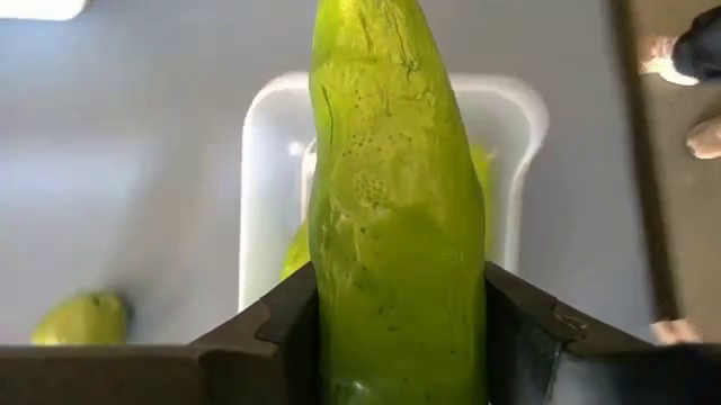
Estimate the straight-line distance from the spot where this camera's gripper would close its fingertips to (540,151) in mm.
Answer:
182

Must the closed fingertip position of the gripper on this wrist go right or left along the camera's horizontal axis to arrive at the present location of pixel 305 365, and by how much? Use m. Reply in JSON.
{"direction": "left", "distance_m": 0.022}

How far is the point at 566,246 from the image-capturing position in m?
0.242

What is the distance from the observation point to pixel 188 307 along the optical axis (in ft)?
0.860

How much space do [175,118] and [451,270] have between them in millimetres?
258

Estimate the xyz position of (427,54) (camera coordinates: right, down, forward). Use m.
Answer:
(0.014, -0.032, 0.077)

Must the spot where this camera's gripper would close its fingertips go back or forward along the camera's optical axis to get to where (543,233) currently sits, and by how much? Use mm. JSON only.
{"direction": "forward", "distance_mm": 134}

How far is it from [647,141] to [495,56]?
0.115 metres

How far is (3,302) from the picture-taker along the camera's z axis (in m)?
0.274

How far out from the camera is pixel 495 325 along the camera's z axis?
80mm

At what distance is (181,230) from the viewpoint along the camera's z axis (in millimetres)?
263

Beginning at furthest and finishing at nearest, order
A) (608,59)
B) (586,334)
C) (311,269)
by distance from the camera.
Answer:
(608,59) > (311,269) > (586,334)

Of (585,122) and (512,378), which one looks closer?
(512,378)

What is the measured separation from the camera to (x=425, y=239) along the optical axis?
7.0 cm

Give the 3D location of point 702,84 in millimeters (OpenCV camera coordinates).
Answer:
(222, -80, 236)

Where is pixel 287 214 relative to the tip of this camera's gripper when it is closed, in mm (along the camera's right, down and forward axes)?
(-63, -14, 147)

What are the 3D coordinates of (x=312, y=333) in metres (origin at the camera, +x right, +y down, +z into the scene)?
(-0.011, 0.027, 0.077)

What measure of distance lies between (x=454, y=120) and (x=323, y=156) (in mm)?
29

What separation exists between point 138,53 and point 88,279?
0.172 m

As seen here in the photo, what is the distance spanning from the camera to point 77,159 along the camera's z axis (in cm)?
26.9

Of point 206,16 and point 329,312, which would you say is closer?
point 329,312

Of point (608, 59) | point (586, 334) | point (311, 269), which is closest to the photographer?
point (586, 334)

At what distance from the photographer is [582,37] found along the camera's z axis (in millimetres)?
242

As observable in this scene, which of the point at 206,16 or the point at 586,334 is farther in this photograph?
the point at 206,16

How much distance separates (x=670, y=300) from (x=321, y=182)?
272 mm

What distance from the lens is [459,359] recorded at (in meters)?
0.071

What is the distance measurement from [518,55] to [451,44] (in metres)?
0.046
